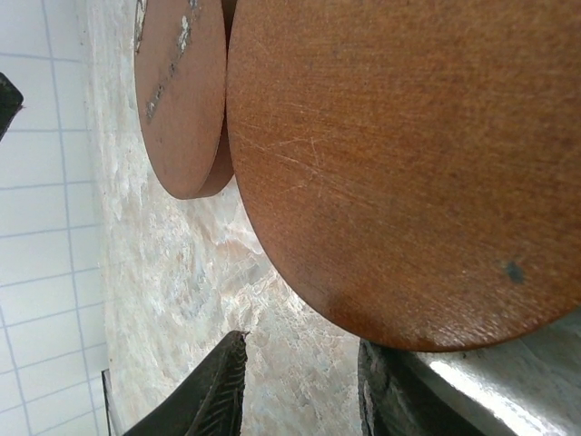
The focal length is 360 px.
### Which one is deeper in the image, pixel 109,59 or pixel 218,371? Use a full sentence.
Looking at pixel 218,371 and pixel 109,59, the one further back is pixel 109,59.

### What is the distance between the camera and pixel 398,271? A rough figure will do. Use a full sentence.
From the viewpoint of this photo, pixel 398,271 is 7 cm away.

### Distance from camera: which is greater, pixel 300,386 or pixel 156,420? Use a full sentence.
Of pixel 300,386 and pixel 156,420, the more distant from the viewpoint is pixel 300,386.

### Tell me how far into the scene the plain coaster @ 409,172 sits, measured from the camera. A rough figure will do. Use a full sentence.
The plain coaster @ 409,172 sits 7 cm from the camera.

